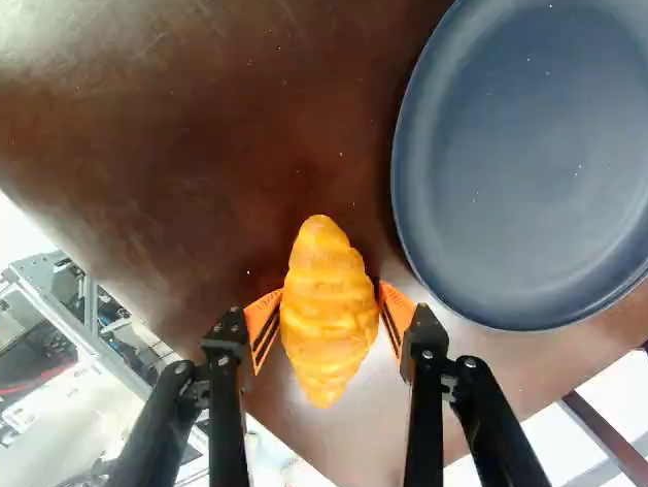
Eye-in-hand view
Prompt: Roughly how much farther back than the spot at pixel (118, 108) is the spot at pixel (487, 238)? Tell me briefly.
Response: Roughly 3.7 centimeters farther from the camera.

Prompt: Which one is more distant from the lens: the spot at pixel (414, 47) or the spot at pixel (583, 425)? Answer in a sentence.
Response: The spot at pixel (583, 425) is further.

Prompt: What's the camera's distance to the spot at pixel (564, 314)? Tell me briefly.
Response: Maybe 19.6 centimeters.

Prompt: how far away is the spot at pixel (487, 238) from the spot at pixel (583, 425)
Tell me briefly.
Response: Looks like 45.2 centimeters.

